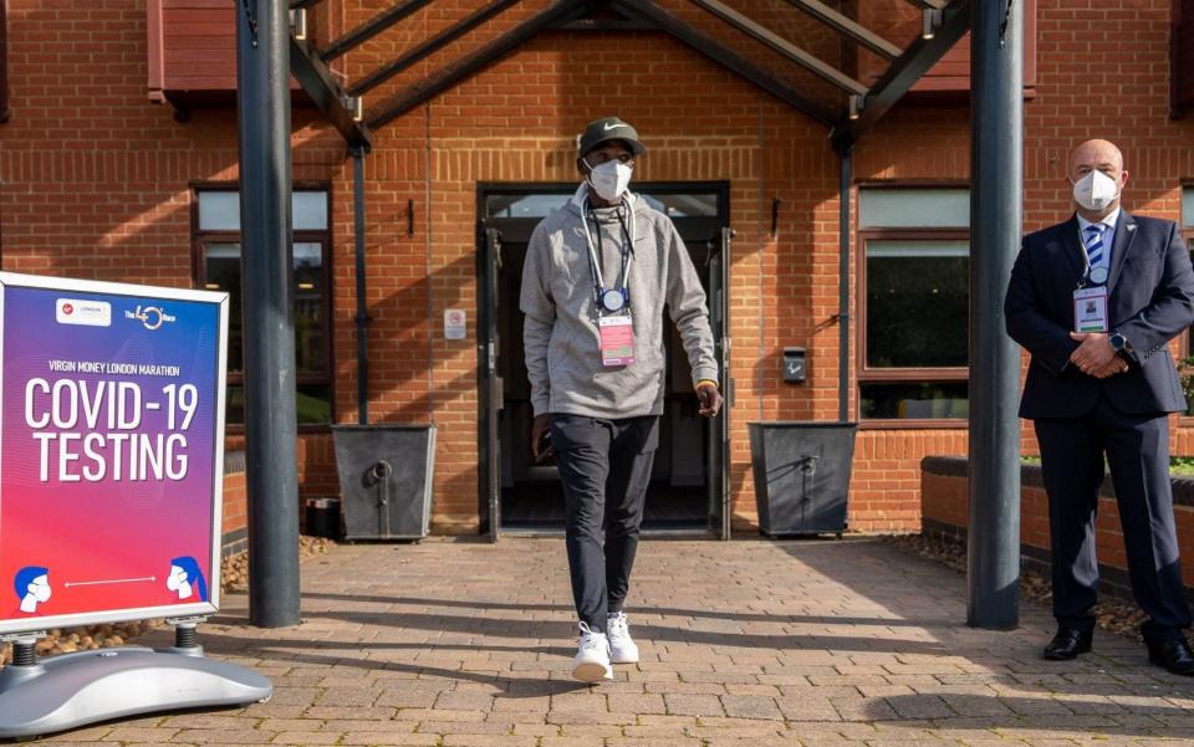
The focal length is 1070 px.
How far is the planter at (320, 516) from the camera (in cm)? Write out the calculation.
Edges: (322, 497), (322, 538)
Real size ~ 30.8 cm
Apparent size = 538 - 497 = 41 px
Depth = focal length * real size / apparent size = 1070 * 30.8 / 41 = 803.8 cm
